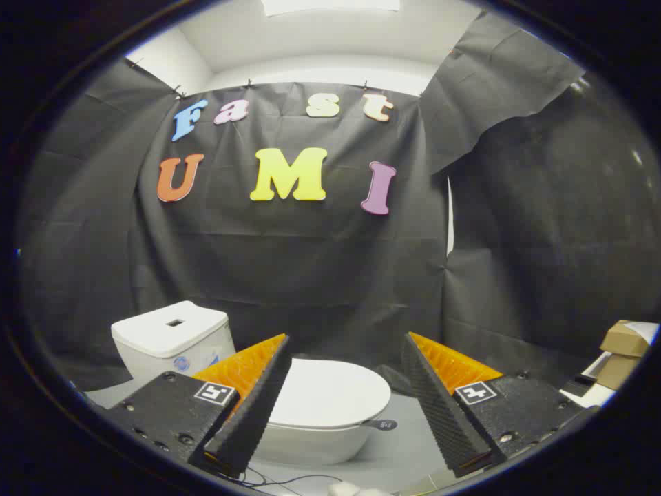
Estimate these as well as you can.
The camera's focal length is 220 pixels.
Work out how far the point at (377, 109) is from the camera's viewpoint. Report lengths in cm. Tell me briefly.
I'd estimate 103.9 cm.
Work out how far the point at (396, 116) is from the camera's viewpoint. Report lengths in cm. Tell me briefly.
I'd estimate 105.8 cm.
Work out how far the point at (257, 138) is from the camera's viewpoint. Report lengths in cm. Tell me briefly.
I'd estimate 107.3 cm.
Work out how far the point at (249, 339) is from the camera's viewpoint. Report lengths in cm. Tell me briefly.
I'd estimate 114.5 cm.
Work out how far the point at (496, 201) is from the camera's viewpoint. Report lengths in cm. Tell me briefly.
I'd estimate 62.9 cm.
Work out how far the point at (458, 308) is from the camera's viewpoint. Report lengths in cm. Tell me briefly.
I'd estimate 89.7 cm.
